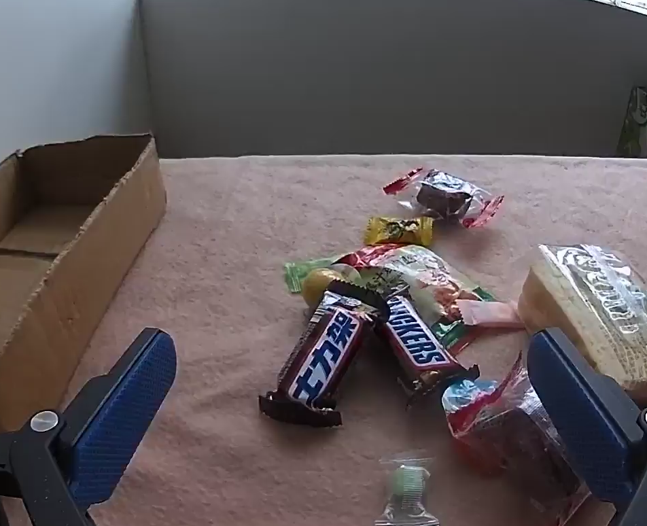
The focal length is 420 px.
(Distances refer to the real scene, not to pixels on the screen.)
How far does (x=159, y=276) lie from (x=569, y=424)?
0.260 metres

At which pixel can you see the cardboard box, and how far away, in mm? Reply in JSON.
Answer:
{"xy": [7, 274], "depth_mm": 267}

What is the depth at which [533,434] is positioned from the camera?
0.476ft

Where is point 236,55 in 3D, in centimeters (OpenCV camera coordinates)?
(-17.6, -39.8, 73.2)

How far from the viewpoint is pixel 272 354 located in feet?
0.735

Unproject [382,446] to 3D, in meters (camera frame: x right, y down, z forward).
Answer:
(0.026, 0.086, 0.180)

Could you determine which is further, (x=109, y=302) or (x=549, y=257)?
(x=109, y=302)

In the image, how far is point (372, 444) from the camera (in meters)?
0.181

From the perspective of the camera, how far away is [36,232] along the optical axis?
1.019 feet

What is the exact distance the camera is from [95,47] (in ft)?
1.755

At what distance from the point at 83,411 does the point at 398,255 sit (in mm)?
224

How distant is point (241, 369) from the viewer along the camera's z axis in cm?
21.6

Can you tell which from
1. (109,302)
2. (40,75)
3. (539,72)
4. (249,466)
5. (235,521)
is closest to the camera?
(235,521)

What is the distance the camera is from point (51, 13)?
404mm

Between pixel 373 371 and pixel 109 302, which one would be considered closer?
pixel 373 371

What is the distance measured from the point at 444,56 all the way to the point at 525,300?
0.675 m

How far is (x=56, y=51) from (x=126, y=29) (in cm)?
23.3

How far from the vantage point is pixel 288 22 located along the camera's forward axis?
69.5 centimetres
